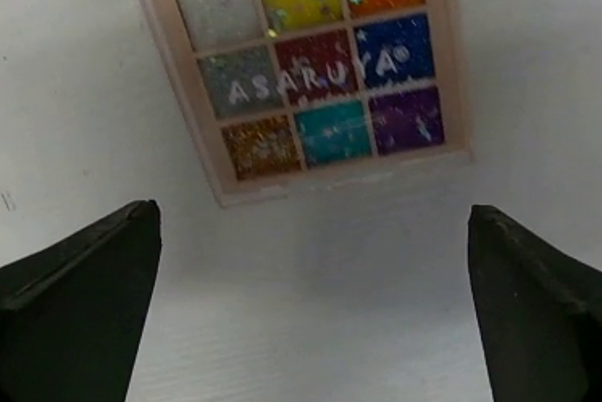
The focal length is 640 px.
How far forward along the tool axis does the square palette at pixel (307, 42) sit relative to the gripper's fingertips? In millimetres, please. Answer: About 36 mm
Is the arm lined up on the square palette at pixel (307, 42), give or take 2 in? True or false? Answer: True
